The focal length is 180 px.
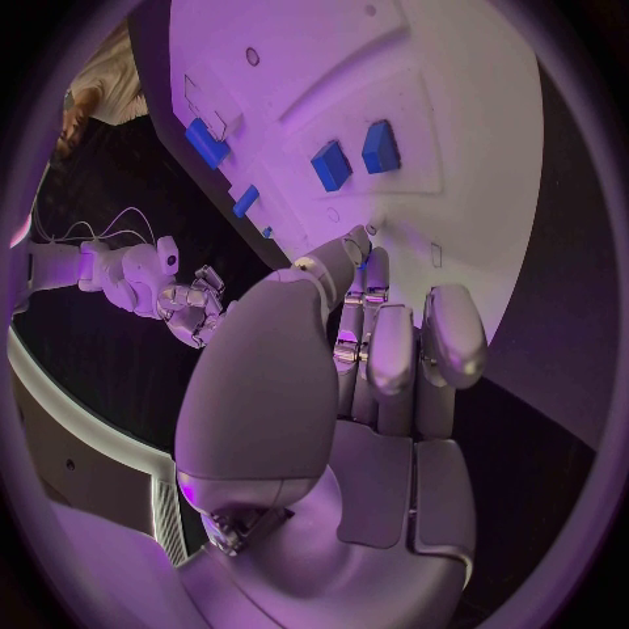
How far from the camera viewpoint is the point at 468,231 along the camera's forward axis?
79 millimetres

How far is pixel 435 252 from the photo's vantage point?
110mm

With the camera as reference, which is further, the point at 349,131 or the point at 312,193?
the point at 312,193

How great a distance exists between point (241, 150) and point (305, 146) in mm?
119

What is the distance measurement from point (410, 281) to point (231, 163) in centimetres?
27.3

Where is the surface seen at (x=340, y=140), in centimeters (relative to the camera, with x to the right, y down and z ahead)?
(1.5, -8.6, 8.9)

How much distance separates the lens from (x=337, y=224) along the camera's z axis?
6.79 inches

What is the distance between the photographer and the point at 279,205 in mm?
204

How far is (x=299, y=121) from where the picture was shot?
100 millimetres

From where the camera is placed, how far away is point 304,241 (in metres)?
0.256

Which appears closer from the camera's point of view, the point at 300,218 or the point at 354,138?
the point at 354,138

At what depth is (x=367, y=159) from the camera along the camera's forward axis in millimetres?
71

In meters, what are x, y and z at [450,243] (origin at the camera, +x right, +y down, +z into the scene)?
(0.089, -0.038, 0.095)

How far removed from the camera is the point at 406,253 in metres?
0.133

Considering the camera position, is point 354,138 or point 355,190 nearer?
point 354,138

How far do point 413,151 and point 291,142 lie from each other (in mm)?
95

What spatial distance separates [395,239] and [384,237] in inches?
0.40

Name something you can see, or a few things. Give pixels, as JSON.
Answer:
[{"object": "board", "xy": [433, 79]}]
